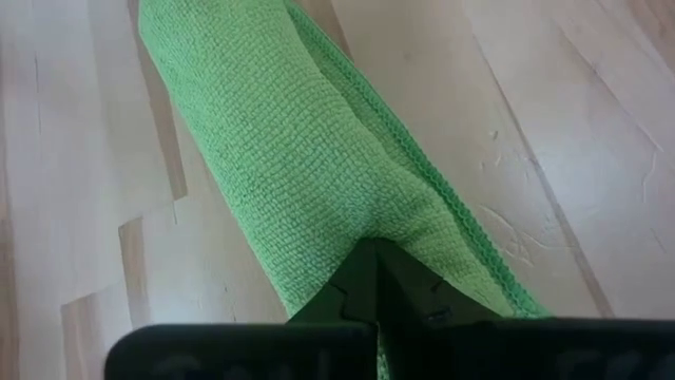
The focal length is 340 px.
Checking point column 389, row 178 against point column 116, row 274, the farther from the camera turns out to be point column 116, row 274.
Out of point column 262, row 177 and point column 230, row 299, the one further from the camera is point column 230, row 299.
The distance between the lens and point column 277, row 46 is 113 millimeters.
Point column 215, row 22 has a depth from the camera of 117 millimeters.
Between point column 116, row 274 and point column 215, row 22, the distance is 119 millimeters.
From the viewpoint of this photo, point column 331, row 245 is 106 millimeters away.
